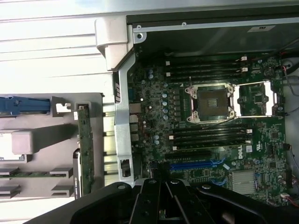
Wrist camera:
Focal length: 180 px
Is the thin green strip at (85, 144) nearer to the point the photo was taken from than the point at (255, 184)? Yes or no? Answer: Yes.
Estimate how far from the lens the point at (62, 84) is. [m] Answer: Approximately 0.368 m.
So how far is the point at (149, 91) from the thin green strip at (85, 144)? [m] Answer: Best guess: 0.148 m.
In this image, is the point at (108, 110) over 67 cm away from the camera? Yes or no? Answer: No.
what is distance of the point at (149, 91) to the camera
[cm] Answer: The camera is 34.9 cm from the point at (149, 91).
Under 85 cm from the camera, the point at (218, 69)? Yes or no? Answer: Yes.
